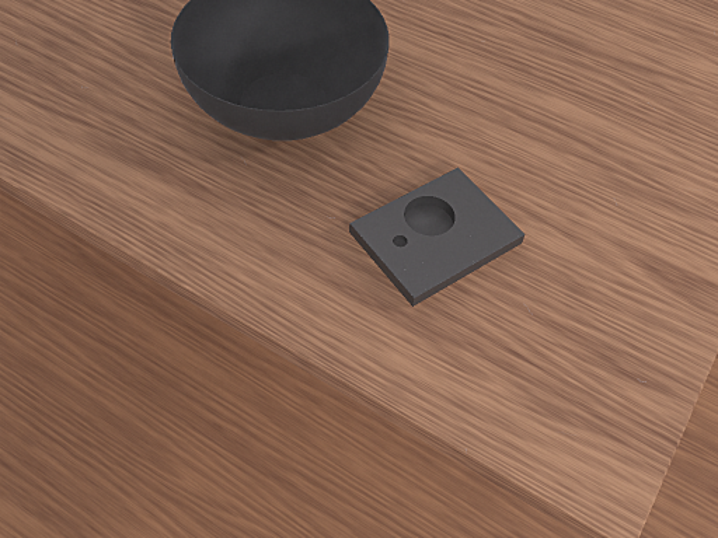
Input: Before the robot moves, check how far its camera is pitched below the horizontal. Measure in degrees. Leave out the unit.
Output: 55
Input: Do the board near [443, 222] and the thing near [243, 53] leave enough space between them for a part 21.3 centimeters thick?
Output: No.
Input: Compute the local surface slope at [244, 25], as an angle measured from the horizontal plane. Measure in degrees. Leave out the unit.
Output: 54
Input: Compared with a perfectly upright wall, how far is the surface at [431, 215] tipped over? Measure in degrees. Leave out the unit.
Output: 90
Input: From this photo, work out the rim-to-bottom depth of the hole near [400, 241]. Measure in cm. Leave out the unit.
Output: 0.6
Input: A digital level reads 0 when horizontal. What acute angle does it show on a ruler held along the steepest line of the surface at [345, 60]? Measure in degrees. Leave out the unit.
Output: 43
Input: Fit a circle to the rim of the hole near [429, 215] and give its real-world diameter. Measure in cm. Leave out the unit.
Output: 5.4
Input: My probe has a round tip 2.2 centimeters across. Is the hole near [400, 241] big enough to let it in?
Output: No.
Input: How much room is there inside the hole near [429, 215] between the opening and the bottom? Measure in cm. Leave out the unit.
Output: 1.5
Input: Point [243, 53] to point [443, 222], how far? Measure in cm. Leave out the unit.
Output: 32.8
